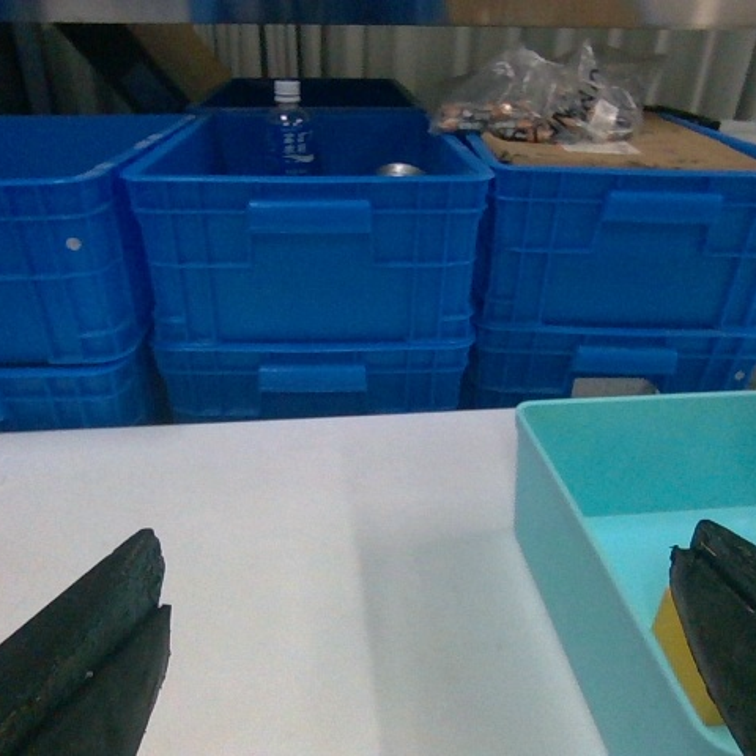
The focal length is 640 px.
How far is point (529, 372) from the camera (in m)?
0.681
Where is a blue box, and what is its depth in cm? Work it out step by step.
Pixel: (347, 252)
Endpoints: (142, 230), (477, 222)
Span in pixels = sqrt((477 - 142)^2 + (230 - 222)^2) = 335 px
True span ≈ 29.2 cm
Distance from the camera = focal length * true span / span in pixels = 640 * 29.2 / 335 = 55.8 cm
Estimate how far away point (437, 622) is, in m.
0.393
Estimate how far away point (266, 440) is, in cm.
56.2
